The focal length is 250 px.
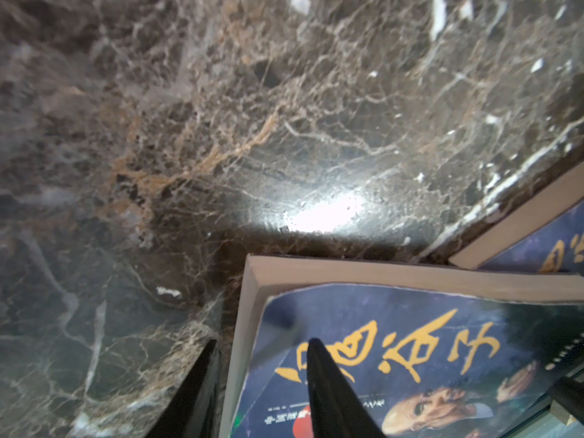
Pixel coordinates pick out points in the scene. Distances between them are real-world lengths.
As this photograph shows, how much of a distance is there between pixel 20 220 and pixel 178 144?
54 millimetres

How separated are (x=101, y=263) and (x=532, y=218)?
0.212 m

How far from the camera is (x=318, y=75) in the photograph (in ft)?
0.292

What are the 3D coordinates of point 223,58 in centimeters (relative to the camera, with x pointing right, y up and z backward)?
(-2.2, 4.8, -7.5)

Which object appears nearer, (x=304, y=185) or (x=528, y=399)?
(x=304, y=185)

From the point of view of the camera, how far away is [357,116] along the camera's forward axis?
10.1 centimetres

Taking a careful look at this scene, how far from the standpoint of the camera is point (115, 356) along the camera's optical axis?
96mm

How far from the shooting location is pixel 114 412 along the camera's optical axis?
0.105 metres

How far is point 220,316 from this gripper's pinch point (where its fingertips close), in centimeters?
2.6

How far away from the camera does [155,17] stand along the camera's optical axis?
6.5cm

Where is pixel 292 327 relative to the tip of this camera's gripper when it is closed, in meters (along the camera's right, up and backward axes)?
(0.012, 0.009, -0.002)

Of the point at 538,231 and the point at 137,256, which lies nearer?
the point at 137,256

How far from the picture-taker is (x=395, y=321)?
11.8 cm

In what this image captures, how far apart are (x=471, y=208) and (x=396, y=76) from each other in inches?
3.37

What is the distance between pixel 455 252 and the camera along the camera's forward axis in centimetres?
15.6

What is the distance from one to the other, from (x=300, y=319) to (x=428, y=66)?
107mm

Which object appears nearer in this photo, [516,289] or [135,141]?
[135,141]

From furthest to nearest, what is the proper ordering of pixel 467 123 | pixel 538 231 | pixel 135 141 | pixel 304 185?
1. pixel 538 231
2. pixel 467 123
3. pixel 304 185
4. pixel 135 141

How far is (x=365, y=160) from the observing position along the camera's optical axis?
0.109 meters

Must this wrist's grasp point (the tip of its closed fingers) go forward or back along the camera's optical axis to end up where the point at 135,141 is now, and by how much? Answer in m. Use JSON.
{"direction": "back", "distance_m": 0.022}

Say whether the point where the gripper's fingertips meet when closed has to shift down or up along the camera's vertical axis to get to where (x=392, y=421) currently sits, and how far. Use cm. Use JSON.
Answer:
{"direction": "down", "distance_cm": 6.3}

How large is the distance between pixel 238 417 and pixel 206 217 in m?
0.085

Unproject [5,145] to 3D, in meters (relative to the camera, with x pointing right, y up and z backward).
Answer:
(-0.083, 0.020, -0.060)

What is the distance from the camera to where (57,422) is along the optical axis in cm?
9.6

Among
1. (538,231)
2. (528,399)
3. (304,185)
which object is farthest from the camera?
(528,399)

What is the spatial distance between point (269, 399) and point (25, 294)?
4.06 inches

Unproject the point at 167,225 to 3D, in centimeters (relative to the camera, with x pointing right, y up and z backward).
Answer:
(-4.6, -0.2, -8.6)
